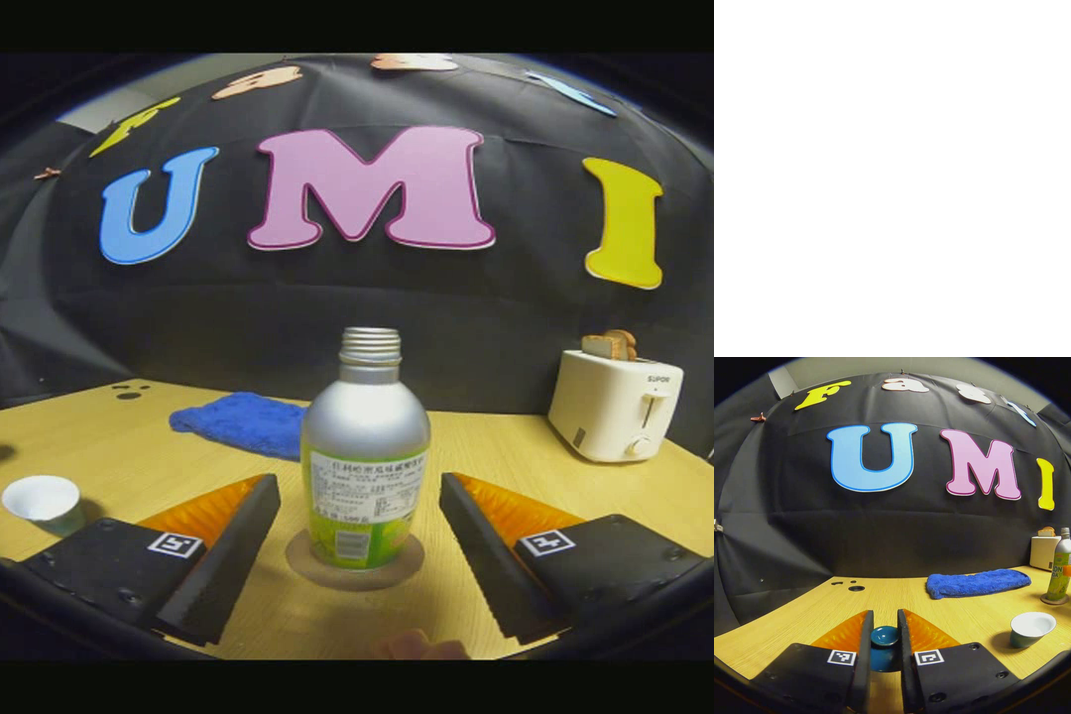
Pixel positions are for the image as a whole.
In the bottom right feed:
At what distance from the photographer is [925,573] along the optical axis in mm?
595

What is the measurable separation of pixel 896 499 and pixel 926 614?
404 millimetres

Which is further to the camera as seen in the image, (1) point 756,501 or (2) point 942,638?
(1) point 756,501

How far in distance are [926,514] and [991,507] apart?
0.905 feet

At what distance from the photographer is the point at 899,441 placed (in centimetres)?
47.9

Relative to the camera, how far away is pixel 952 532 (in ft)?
1.82

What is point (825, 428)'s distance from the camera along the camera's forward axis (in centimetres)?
45.7

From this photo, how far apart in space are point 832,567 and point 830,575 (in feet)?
0.16

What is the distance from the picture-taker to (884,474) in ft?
1.63

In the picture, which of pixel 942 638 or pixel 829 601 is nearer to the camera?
pixel 942 638

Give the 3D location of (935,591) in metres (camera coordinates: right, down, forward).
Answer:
(0.122, 0.174, 0.409)

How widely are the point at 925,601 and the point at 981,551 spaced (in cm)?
34.8

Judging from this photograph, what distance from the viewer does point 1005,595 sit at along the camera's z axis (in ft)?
1.09

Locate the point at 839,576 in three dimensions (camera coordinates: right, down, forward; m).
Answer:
(-0.219, 0.194, 0.610)

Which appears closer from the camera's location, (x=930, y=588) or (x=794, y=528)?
(x=930, y=588)

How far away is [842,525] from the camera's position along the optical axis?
1.781ft

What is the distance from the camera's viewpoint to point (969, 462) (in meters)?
0.49
